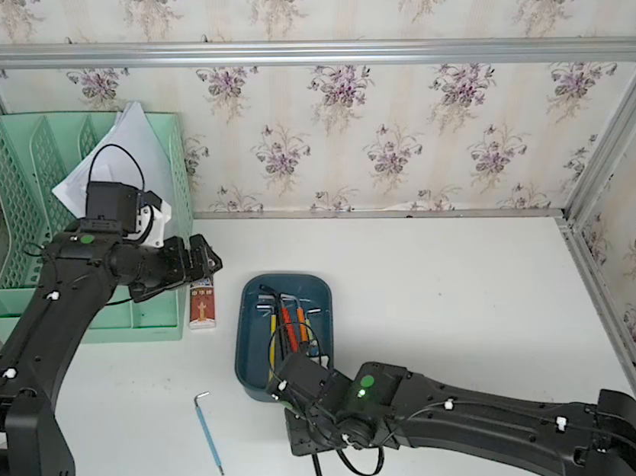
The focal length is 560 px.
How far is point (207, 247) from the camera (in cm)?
80.2
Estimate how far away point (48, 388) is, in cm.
49.3
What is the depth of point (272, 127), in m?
1.118
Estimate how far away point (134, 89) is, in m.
1.044
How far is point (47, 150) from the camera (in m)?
1.031
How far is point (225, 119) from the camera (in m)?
1.099
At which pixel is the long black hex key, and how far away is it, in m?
(281, 340), 1.014 m
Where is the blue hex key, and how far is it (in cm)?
(203, 425), 92.4 cm
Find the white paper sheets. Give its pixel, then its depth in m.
(132, 151), 0.761 m
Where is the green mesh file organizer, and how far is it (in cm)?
(29, 153), 97.5 cm
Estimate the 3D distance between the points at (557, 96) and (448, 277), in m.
0.405
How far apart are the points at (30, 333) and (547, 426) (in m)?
0.468
